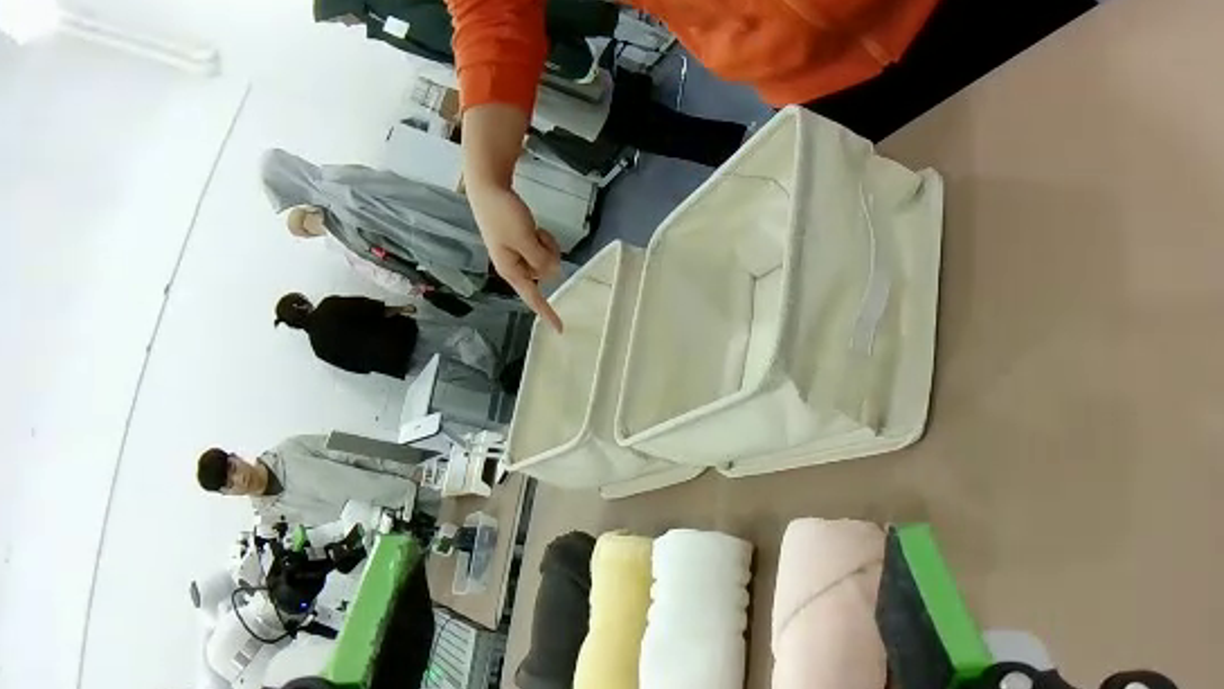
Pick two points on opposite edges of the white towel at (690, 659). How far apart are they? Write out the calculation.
Actual size ~ 8.1 cm
Endpoints: (642, 654), (743, 665)
Size in pixels = sqrt((743 - 642)**2 + (665 - 654)**2) = 102 px
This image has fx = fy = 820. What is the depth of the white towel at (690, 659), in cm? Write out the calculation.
Depth = focal length * actual size / size in pixels = 820 * 8.1 / 102 = 65.1 cm
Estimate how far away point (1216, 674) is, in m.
0.297
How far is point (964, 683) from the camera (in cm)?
9.8
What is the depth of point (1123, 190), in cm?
43.2
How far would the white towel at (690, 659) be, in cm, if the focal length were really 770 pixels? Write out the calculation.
Depth = focal length * actual size / size in pixels = 770 * 8.1 / 102 = 61.1 cm
